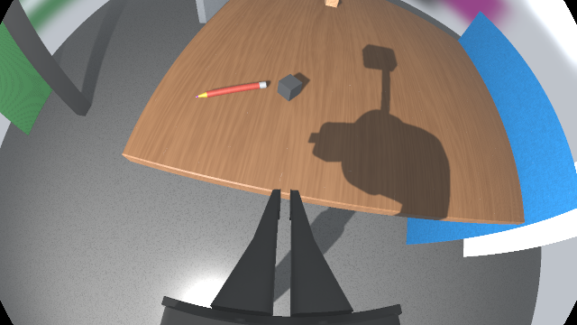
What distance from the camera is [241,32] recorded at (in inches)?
14.63

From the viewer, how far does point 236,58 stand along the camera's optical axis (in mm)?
336

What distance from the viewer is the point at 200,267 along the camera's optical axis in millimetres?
803

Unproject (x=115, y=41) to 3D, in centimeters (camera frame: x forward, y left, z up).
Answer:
(137.1, 200.4, 140.8)

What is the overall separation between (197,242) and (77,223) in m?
0.937

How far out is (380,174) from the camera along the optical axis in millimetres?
279

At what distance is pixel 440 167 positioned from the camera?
0.993ft

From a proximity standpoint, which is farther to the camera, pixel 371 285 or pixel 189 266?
pixel 371 285

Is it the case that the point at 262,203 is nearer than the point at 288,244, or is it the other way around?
the point at 288,244

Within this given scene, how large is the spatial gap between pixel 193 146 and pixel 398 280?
120.3cm

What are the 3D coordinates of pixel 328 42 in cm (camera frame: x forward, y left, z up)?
(39.0, -9.1, 27.2)

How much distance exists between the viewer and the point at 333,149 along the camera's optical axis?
0.284m

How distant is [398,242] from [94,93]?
260.0cm

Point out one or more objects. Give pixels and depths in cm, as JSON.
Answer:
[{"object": "marker", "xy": [233, 89], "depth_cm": 29.4}, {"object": "block", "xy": [289, 87], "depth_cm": 28.6}]

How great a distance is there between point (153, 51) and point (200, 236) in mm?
1626

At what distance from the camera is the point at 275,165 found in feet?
0.867

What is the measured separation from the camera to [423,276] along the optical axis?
2.915 ft

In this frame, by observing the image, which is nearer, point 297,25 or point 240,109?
point 240,109
